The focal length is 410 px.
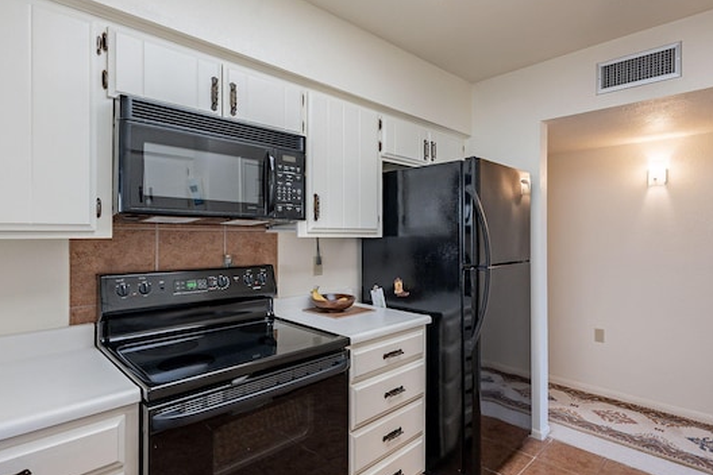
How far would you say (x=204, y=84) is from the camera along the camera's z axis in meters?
1.68

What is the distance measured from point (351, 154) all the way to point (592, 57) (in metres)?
1.62

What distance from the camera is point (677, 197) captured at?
3029 mm

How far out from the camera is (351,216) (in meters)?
2.24

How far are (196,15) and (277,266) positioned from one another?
1232 mm

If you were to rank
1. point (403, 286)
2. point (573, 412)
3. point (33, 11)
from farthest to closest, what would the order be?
1. point (573, 412)
2. point (403, 286)
3. point (33, 11)

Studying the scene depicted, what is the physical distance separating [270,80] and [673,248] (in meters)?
3.14

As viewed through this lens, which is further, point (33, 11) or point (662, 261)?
point (662, 261)

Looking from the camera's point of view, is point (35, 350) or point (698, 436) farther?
point (698, 436)

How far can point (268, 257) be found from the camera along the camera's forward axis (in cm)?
219

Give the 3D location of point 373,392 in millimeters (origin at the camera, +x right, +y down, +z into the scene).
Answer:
(78, 712, 1904)

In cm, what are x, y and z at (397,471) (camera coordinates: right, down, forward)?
(20, 116, 205)

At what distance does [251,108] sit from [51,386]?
4.11ft

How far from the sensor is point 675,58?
2.14 metres

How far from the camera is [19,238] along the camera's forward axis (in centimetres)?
128

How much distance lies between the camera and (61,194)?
134 cm

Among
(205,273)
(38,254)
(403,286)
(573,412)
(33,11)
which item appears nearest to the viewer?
(33,11)

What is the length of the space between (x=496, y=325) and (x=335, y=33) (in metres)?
1.82

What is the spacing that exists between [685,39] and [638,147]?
123cm

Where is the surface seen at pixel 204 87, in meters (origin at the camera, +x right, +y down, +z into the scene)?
(-0.62, -0.62, 1.68)

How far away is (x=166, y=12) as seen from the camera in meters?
1.57

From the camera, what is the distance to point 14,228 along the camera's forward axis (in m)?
1.27
